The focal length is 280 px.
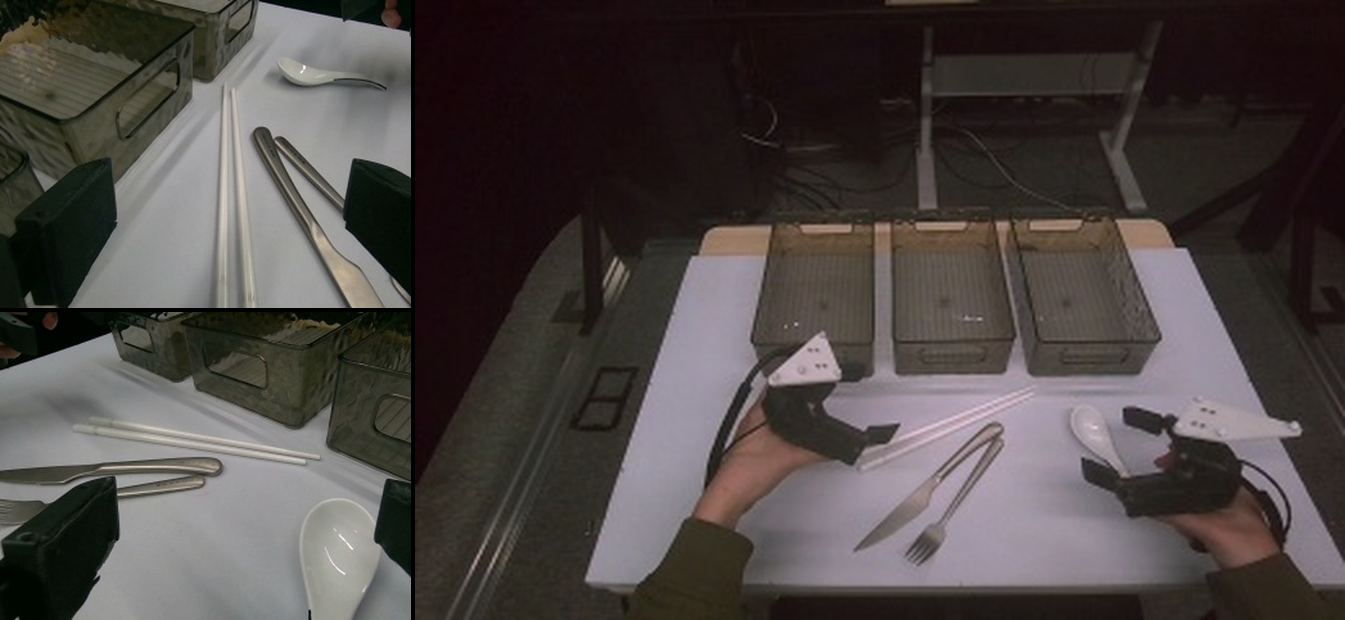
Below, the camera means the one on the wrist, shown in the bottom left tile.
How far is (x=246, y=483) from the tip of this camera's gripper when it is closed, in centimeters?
10.6

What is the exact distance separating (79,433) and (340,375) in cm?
26.2

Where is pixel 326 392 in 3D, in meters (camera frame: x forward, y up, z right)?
(0.257, 0.070, 0.114)

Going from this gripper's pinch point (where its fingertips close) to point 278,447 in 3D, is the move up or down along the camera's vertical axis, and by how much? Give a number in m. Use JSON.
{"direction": "up", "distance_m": 0.023}

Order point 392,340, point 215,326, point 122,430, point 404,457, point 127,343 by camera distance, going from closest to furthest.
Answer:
point 404,457, point 392,340, point 122,430, point 215,326, point 127,343

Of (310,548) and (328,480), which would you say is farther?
(328,480)

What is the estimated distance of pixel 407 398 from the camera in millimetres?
162

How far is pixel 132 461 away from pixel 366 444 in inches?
7.48

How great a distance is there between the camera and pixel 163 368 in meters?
0.364

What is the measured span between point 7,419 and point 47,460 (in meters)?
0.134

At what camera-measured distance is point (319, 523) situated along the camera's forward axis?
16.3 cm

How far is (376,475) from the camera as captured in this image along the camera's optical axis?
20.0 cm

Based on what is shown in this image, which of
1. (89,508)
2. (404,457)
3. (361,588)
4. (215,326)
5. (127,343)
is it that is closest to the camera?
(89,508)

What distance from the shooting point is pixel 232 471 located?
0.228 m

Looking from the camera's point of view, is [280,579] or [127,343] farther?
[127,343]

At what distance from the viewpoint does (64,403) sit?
0.367 meters

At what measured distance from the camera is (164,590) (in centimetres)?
16.5

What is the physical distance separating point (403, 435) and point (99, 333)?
1.978 ft

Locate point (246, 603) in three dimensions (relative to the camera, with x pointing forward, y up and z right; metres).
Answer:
(0.151, -0.075, 0.022)

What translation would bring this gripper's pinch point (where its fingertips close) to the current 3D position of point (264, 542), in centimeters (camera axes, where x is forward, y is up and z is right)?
(6.4, -4.2, 2.4)

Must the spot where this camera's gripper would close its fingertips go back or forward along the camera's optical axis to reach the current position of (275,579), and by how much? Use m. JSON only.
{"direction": "forward", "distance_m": 0.046}

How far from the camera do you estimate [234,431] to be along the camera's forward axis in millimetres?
266

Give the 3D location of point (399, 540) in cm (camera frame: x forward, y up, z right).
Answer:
(7.8, -2.2, 5.7)

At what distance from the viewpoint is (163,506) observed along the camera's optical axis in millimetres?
212

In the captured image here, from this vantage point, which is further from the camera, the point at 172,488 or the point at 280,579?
the point at 172,488

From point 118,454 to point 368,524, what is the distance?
0.215 meters

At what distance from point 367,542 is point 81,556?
0.476ft
